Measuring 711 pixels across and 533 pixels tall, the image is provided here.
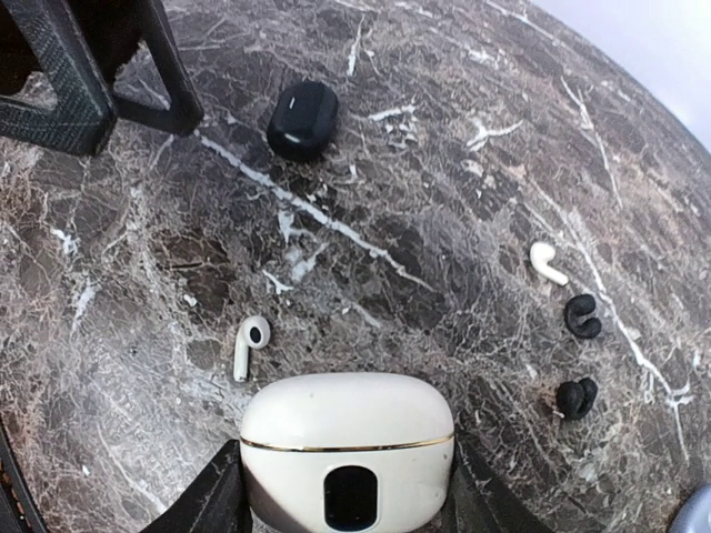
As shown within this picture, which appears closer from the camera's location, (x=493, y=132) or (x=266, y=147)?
(x=266, y=147)

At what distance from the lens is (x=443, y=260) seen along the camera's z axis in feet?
0.676

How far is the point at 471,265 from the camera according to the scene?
0.677ft

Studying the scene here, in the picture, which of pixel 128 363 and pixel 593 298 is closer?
pixel 128 363

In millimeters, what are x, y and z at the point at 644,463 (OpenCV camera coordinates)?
(180, 118, 158)

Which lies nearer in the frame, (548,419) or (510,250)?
(548,419)

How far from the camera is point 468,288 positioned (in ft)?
0.655

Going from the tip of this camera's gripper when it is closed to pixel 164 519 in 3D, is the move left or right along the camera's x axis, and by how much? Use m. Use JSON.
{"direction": "left", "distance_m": 0.035}

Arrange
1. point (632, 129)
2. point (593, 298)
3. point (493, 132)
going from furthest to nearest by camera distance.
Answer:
point (632, 129), point (493, 132), point (593, 298)

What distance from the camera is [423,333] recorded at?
186 millimetres

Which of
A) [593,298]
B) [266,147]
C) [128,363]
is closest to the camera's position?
[128,363]

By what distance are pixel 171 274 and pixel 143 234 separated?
33 mm

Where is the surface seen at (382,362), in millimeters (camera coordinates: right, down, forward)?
(18, 45, 178)

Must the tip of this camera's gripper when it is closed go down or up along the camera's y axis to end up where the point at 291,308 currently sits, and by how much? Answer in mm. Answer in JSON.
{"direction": "up", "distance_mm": 32}

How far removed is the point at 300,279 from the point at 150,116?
109 mm

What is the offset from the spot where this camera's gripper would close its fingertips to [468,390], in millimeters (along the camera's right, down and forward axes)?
(60, 8, 81)

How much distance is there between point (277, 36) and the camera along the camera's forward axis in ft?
0.973

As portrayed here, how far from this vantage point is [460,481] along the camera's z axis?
0.251 ft

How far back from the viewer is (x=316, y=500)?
7.5 cm

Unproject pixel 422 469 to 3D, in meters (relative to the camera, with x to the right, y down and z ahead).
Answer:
(0.018, 0.046, 0.078)

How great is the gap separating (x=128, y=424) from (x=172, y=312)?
0.201ft

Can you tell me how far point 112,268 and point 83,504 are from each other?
12.8 cm

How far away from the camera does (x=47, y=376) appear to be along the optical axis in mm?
154

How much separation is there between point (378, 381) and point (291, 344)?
0.098m

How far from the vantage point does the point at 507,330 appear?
0.190 m

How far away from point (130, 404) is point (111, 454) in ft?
0.090

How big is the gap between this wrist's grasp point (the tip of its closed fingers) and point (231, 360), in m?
0.095
